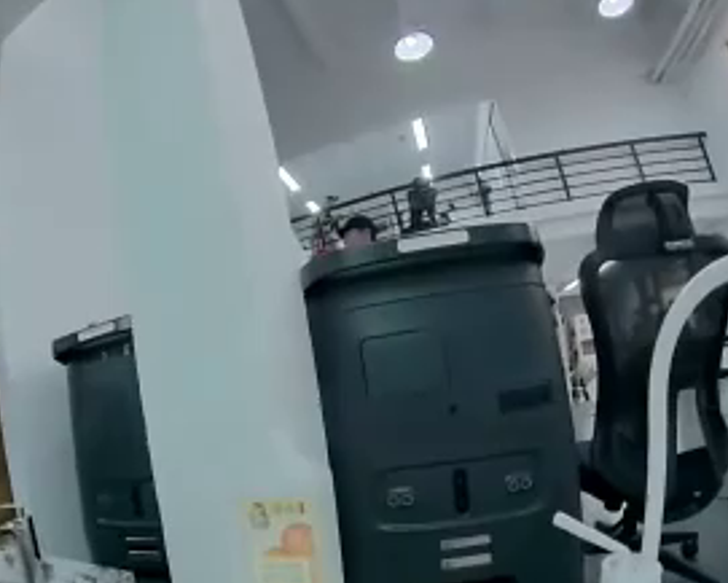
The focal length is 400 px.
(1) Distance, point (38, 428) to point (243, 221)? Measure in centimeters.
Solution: 106.8
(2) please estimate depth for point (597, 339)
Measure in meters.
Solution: 1.083
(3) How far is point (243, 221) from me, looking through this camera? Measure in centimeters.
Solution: 57.0
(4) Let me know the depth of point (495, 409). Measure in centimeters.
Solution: 79.3
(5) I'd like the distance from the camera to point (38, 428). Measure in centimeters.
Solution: 96.1
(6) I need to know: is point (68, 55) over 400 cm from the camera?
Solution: no
